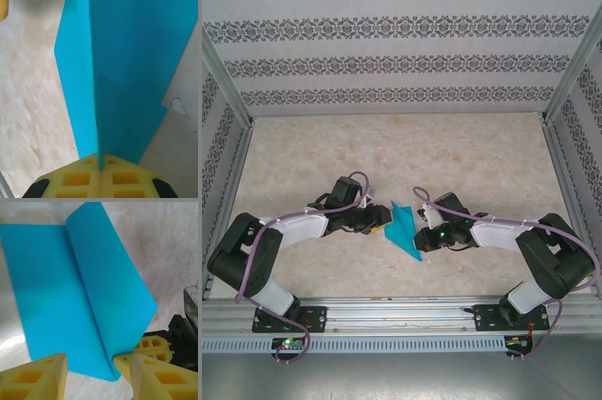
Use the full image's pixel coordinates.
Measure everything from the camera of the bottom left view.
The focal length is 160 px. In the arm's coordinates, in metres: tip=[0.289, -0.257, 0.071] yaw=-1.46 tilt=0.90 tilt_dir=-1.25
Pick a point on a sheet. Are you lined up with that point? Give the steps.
Sheet: at (50, 301)
Going straight down, the gripper lands at: (43, 332)
Gap right in the image: about 0.009 m
Gap up in the image: about 0.024 m
Image right, in the arm's axes = (cos(yaw), sin(yaw)) = (cos(-1.46), sin(-1.46)) = (0.111, -0.994)
Image up, in the arm's axes = (-sin(yaw), cos(yaw)) = (0.994, 0.111)
Move = gap right * image right + gap up * image up = 0.009 * (0.111, -0.994) + 0.024 * (0.994, 0.111) = (0.025, -0.006) m
New position = tip + move = (0.289, -0.257) + (0.025, -0.006) = (0.314, -0.263) m
Distance to move = sqrt(0.025^2 + (-0.006)^2) = 0.026 m
Lined up (within 0.02 m)? 0.026 >= 0.02, so no
